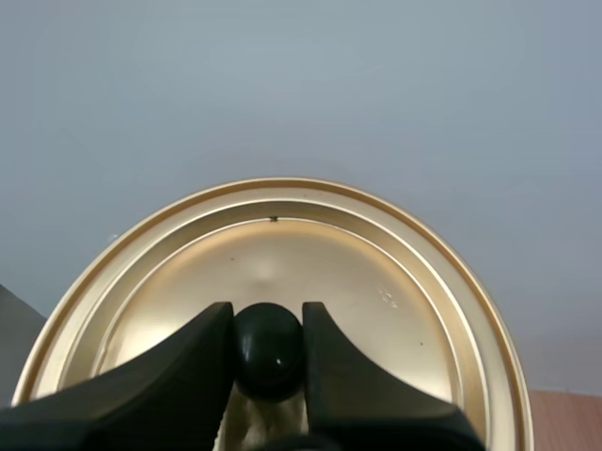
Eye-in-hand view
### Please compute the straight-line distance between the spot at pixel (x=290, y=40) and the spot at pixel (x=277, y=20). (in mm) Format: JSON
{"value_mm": 10}

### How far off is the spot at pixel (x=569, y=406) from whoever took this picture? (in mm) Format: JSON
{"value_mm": 399}

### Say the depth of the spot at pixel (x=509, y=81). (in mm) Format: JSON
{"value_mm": 167}

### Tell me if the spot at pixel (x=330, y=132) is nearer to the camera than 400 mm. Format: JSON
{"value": true}

